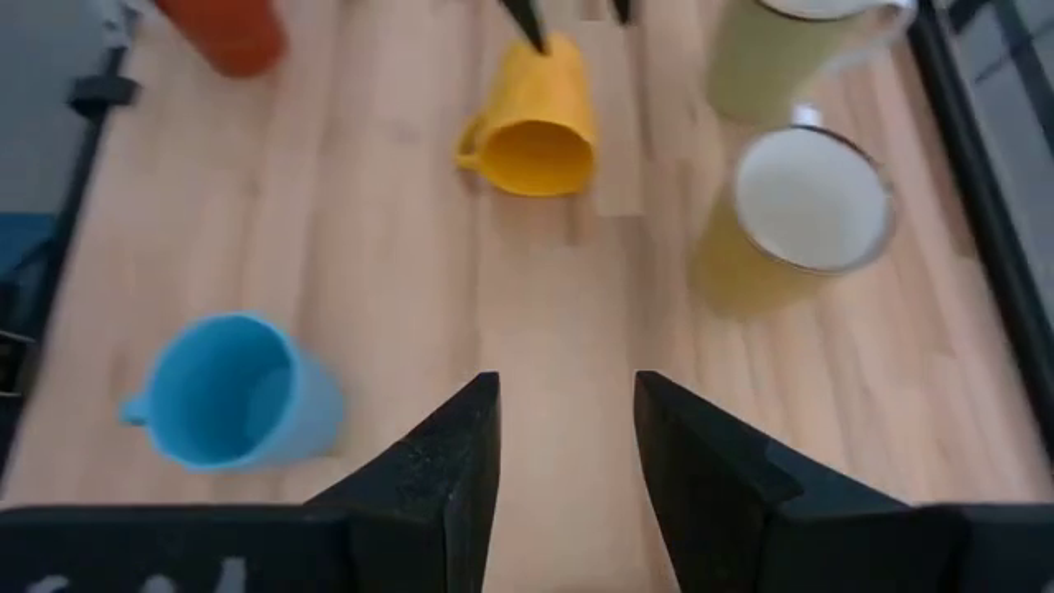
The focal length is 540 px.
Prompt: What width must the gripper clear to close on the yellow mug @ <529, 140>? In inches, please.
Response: 3.3 inches, roughly.

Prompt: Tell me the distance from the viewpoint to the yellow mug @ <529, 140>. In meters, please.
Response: Approximately 0.425 meters.

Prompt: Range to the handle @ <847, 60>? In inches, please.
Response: 16.5 inches, roughly.

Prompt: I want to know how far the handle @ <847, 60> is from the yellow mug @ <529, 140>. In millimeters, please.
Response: They're about 260 millimeters apart.

